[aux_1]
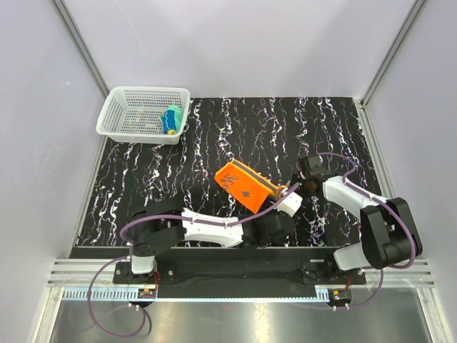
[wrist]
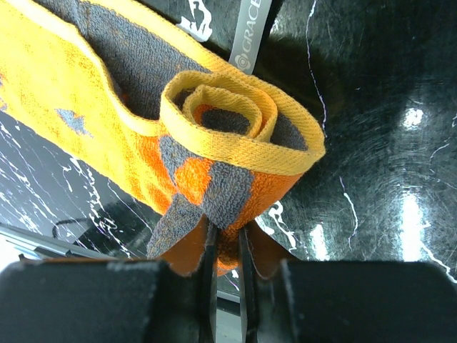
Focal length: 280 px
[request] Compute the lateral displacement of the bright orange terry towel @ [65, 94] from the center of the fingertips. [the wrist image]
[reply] left 4.3 inches
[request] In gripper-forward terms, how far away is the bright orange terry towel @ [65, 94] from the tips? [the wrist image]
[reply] 3.1 inches
